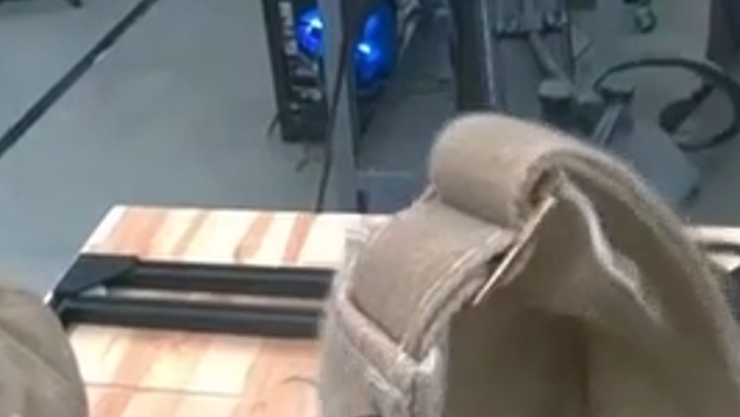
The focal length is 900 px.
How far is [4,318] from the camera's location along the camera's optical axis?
19.19 inches

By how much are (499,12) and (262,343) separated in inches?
15.60

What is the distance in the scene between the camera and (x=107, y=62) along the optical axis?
3572 mm

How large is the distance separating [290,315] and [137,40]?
3201 millimetres

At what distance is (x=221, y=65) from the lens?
342.3 cm

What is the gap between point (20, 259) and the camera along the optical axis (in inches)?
96.37

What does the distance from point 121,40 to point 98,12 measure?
371 mm

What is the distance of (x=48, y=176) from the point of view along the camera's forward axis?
282.5 cm

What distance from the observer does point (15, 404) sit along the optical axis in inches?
18.43

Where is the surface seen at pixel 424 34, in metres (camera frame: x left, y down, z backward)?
(-0.174, -0.562, -3.051)

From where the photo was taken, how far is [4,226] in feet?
8.535

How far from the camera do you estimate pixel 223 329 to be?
77.1cm

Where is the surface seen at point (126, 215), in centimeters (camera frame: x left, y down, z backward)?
(25.6, 0.8, -94.0)

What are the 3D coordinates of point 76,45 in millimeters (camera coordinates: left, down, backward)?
(1213, -664, -3749)

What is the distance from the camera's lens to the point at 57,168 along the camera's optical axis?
9.430 ft
